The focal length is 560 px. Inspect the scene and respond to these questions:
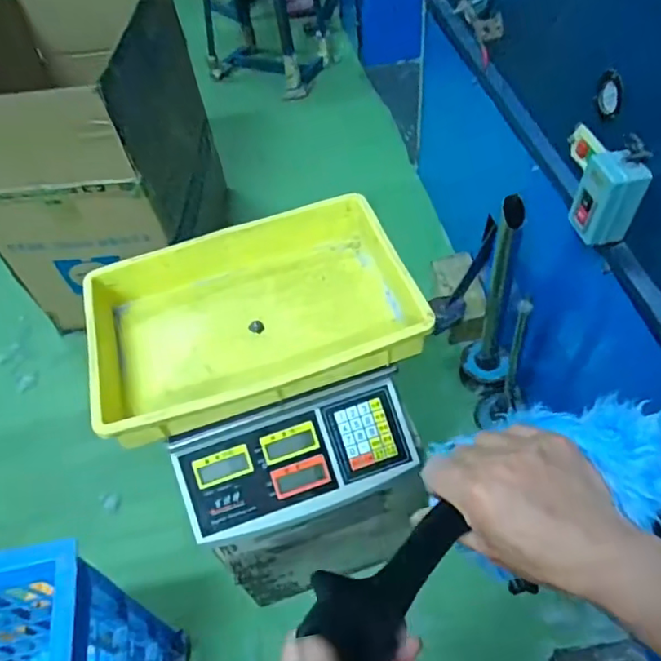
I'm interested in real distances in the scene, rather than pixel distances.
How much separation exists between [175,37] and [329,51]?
3.305 ft

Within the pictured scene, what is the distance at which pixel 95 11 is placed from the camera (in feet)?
4.581

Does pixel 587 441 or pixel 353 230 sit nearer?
pixel 587 441

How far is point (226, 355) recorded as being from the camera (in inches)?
25.81

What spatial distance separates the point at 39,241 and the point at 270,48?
1.428 m

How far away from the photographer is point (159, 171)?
113.0 centimetres

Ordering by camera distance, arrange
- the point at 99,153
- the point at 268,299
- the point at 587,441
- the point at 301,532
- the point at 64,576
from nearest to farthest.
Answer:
1. the point at 587,441
2. the point at 64,576
3. the point at 268,299
4. the point at 301,532
5. the point at 99,153

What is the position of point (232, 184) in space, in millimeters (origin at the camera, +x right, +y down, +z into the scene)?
(-283, -423, 1645)

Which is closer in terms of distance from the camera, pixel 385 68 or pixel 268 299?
pixel 268 299

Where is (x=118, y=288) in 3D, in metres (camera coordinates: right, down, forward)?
(-0.263, -0.052, 0.703)

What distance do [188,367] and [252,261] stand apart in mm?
162

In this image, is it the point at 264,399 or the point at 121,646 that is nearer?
the point at 264,399

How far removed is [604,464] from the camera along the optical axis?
1.214ft

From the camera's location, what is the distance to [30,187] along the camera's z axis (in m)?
1.060

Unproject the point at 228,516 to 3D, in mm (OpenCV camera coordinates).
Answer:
(-111, 203, 614)

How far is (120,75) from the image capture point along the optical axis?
0.977 m

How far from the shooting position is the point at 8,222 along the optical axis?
111.9 centimetres

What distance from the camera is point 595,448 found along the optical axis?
375 mm

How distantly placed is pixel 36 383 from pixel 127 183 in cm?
54.6

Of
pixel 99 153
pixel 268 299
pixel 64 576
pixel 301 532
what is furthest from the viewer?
pixel 99 153

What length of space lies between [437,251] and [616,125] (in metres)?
0.734

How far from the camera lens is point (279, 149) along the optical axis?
1.639 m

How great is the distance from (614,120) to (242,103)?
1605 mm
